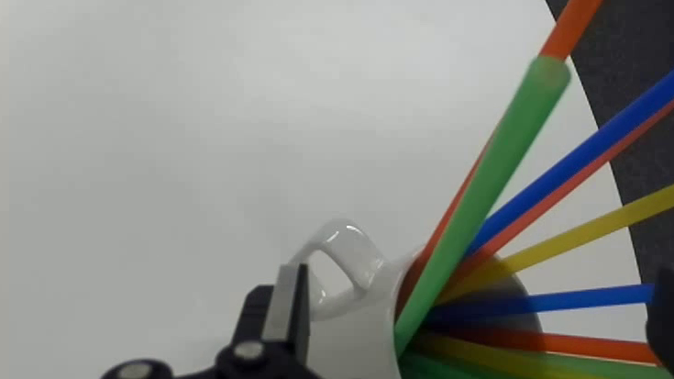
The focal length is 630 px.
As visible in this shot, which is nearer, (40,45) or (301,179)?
(40,45)

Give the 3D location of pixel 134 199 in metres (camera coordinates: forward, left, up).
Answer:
(0.301, 0.096, -0.005)

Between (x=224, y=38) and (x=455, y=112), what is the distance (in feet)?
0.588

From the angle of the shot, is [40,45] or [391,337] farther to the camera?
[40,45]

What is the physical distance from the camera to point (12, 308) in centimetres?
25.8

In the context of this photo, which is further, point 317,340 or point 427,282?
point 317,340

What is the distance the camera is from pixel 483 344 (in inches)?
10.70

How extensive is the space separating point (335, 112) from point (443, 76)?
0.111 metres

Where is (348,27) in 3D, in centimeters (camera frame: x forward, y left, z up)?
(41.9, -0.8, 10.7)

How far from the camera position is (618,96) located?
83.47 inches

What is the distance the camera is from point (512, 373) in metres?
0.251

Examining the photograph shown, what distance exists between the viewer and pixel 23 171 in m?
0.277

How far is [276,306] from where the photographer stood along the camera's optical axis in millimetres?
137

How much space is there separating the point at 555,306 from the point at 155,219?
188mm

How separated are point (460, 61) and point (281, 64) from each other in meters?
0.162

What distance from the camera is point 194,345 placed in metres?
0.295

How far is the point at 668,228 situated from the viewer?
203.5 cm

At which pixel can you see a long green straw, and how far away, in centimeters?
(485,197), 16.1 centimeters
